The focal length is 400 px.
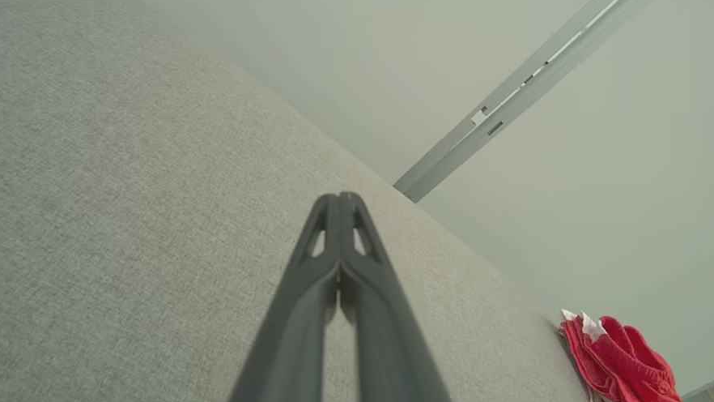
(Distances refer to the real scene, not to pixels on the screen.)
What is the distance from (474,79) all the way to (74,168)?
69.5 centimetres

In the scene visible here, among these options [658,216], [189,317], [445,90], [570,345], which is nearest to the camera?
[189,317]

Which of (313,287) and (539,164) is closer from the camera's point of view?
(313,287)

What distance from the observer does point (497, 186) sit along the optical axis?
87.3 centimetres

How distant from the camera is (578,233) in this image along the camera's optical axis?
0.934 metres

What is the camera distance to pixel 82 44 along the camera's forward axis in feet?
0.920

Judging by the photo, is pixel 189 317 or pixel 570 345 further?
pixel 570 345

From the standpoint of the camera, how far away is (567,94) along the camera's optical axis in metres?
0.763

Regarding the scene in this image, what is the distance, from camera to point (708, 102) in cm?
76.1

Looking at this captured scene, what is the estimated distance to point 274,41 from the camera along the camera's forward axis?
0.714 meters

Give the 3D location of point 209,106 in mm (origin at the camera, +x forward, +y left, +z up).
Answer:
(339, 131, 84)

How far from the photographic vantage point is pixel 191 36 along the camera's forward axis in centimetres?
42.4

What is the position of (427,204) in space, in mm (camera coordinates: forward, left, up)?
(903, -156, -7)

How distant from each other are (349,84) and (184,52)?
0.414m

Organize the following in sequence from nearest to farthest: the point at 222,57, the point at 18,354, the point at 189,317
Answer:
the point at 18,354 < the point at 189,317 < the point at 222,57

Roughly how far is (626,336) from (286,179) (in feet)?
1.611

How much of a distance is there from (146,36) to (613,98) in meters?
0.793

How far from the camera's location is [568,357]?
0.548m

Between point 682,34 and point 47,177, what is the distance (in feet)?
3.029

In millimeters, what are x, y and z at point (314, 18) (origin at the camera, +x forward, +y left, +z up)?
(692, 76, 328)

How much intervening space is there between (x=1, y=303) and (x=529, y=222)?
93.7cm

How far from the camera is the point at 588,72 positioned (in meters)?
0.739

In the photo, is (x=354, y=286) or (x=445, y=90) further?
(x=445, y=90)
